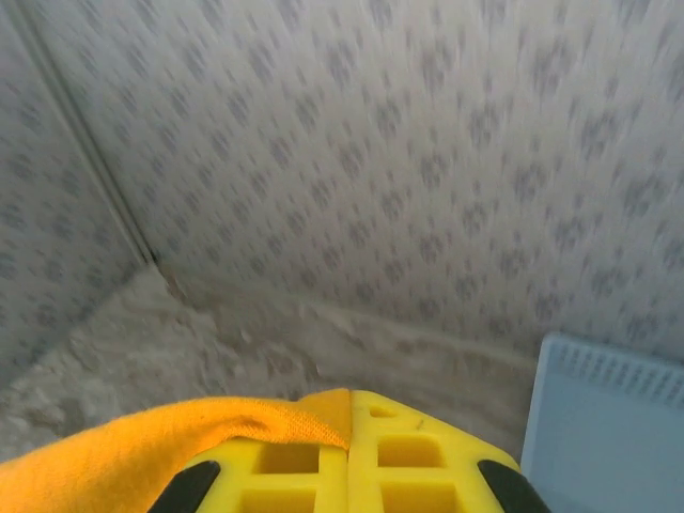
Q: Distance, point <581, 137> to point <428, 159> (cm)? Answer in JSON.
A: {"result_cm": 17.2}
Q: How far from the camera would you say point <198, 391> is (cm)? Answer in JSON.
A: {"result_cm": 66.4}
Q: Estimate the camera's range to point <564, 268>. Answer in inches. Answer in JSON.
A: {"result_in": 21.4}
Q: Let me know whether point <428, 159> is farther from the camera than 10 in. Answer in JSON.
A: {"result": true}
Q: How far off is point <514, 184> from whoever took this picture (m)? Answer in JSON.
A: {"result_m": 0.503}
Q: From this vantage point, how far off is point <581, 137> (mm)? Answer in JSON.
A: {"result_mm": 437}
